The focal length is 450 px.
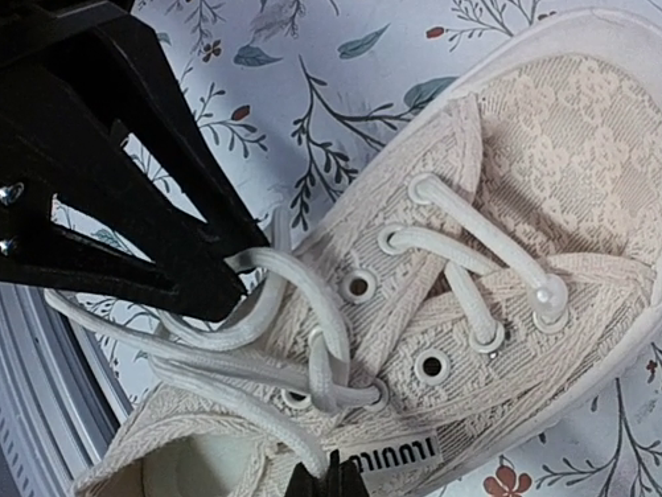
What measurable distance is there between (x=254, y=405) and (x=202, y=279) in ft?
0.120

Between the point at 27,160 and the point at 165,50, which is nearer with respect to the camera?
the point at 27,160

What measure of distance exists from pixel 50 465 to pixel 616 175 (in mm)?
344

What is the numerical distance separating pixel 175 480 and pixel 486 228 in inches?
4.76

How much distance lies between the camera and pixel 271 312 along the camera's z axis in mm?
109

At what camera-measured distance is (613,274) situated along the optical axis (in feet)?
0.298

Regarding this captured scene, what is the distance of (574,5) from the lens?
148mm

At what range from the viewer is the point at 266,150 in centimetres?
20.2

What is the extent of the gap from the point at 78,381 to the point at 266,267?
8.02 inches

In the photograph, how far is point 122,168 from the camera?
93mm

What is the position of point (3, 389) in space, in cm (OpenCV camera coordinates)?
(-26.3, 11.3, 28.4)

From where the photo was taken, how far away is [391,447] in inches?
3.95

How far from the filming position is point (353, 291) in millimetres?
111

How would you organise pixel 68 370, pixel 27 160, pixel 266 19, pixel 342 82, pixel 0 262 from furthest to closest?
pixel 68 370 > pixel 266 19 > pixel 342 82 > pixel 0 262 > pixel 27 160

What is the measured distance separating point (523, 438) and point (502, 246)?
5.0 centimetres

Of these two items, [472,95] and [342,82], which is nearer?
[472,95]

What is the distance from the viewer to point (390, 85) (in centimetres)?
17.9

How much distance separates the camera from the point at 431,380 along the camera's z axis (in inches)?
4.03

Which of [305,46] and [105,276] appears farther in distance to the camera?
[305,46]

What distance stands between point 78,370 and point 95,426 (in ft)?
0.120

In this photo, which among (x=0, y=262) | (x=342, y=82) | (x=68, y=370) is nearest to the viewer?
(x=0, y=262)

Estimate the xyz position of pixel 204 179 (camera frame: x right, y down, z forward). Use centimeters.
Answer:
(-3.1, -1.7, 10.7)

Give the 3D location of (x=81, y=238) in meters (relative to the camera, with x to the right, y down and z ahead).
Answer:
(-0.071, -0.003, 0.116)
